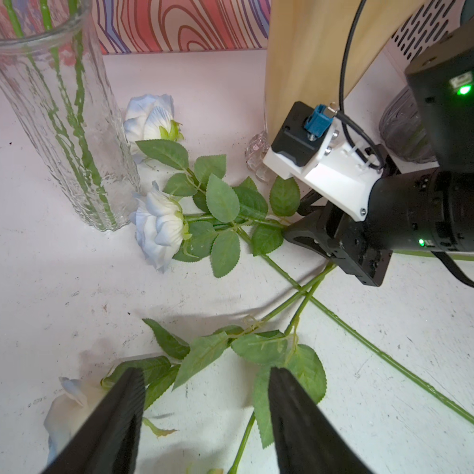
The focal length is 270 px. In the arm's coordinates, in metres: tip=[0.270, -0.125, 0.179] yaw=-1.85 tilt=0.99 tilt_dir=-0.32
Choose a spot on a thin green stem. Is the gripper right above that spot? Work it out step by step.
Thin green stem: pixel (241, 450)
Spot straight below the gripper: (194, 391)
Error right in the picture ≈ 0.039 m
Error up in the picture ≈ -0.040 m
Picture right, in the arm's axes = (cos(yaw), sin(yaw)) = (cos(-1.85), sin(-1.85)) = (-0.276, -0.961)
Picture up, in the arm's axes = (-sin(yaw), cos(yaw)) = (0.961, -0.276)
Move = error right × picture right + error up × picture up = 0.039 × (-0.276, -0.961) + (-0.040) × (0.961, -0.276) = (-0.049, -0.026) m
New position = tip + move = (0.270, -0.125) + (-0.049, -0.026) = (0.221, -0.151) m
Length of the move = √((-0.049)² + (-0.026)²) = 0.055 m
Lined up (within 0.02 m)? 0.055 ≥ 0.02, so no
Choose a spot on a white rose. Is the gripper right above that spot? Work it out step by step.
White rose: pixel (159, 221)
Spot straight below the gripper: (194, 391)
Error right in the picture ≈ -0.034 m
Error up in the picture ≈ 0.125 m
Picture right, in the arm's axes = (cos(yaw), sin(yaw)) = (cos(-1.85), sin(-1.85)) = (-0.276, -0.961)
Picture up, in the arm's axes = (-sin(yaw), cos(yaw)) = (0.961, -0.276)
Move = error right × picture right + error up × picture up = -0.034 × (-0.276, -0.961) + 0.125 × (0.961, -0.276) = (0.130, -0.002) m
New position = tip + move = (0.270, -0.125) + (0.130, -0.002) = (0.400, -0.127) m
Length of the move = √(0.130² + (-0.002)²) = 0.130 m
Lined up (within 0.02 m)? 0.130 ≥ 0.02, so no
